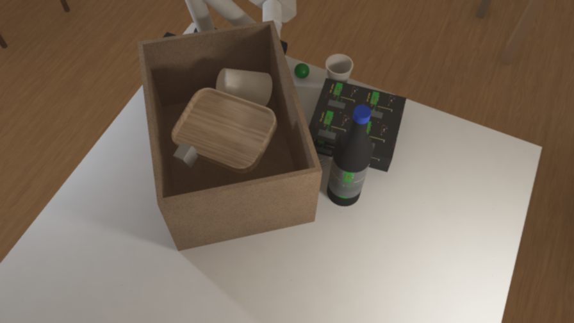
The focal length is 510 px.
Input: Let me know the depth of the box seen at <340, 117>.
Output: 1193 millimeters.
Input: Depth-wise, which is further back, the bottle seen at <350, 160> or the cup seen at <339, 66>?
Output: The cup.
Input: Would you say the spot at pixel <321, 222> lies more than 900 millimeters from where the camera is?
Output: Yep.
